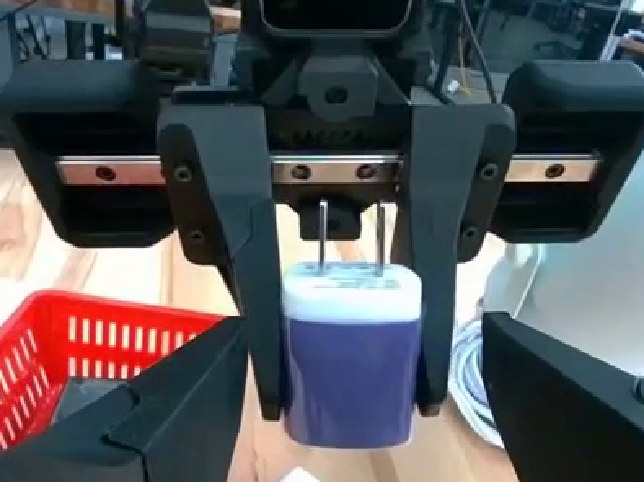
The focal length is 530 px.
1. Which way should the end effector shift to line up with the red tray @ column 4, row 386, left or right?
left
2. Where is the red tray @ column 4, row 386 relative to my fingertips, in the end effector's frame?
left 16.0 cm, then down 8.9 cm, then forward 11.1 cm
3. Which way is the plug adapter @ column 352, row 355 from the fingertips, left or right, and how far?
left 0.5 cm
